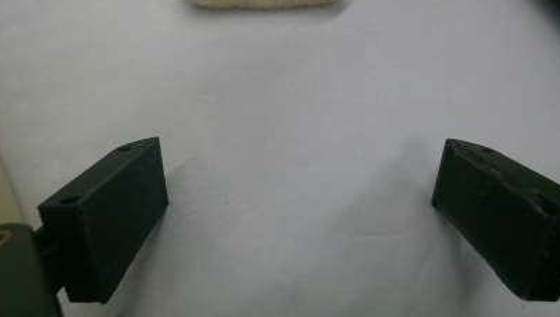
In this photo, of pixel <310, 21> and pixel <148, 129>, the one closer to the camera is pixel <148, 129>.
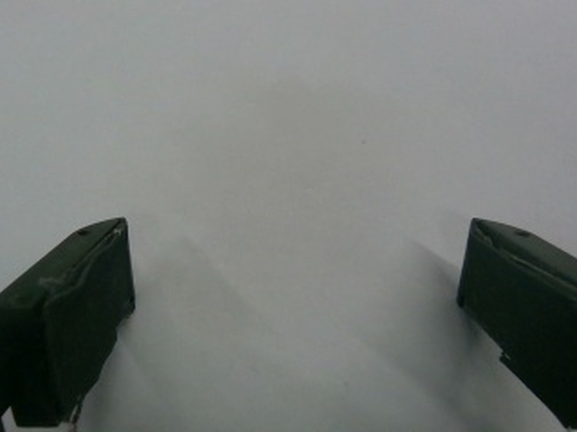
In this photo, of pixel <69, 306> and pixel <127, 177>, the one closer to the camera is pixel <69, 306>.
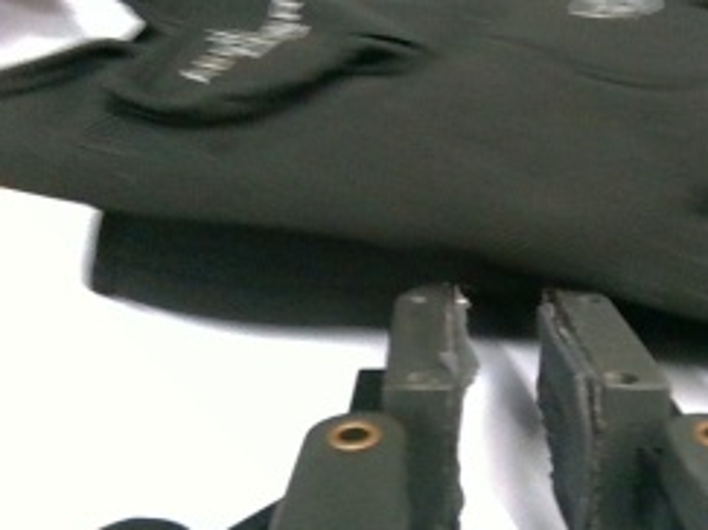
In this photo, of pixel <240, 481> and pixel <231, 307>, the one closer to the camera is pixel <240, 481>.
